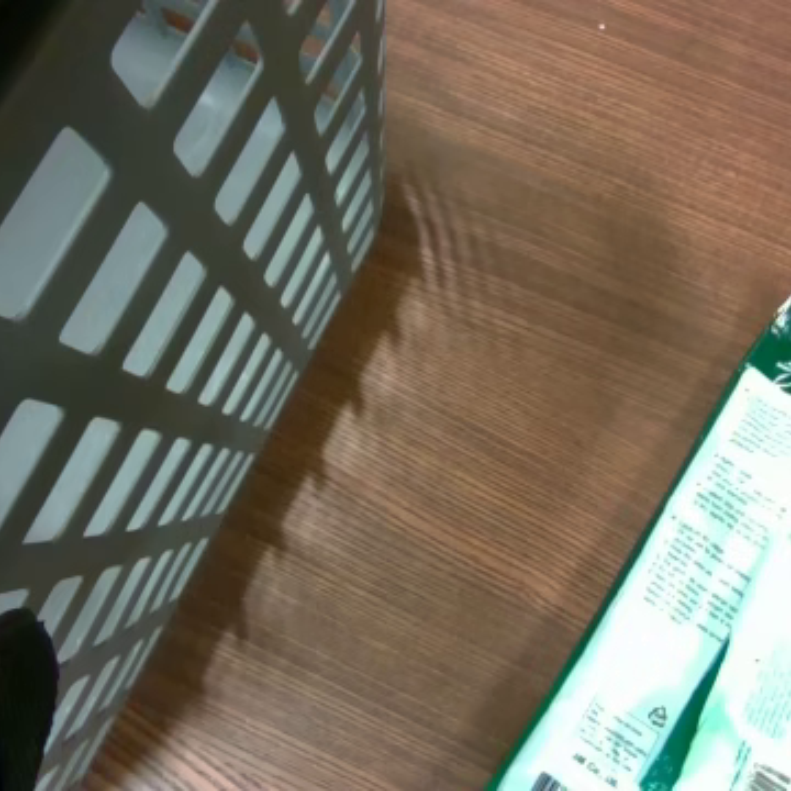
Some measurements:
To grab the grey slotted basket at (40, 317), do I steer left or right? Left.
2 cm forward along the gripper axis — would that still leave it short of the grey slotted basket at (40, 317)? Yes.
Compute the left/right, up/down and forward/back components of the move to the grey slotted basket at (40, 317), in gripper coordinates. Left by 6.8 cm, then up by 3.3 cm, then forward by 3.9 cm.
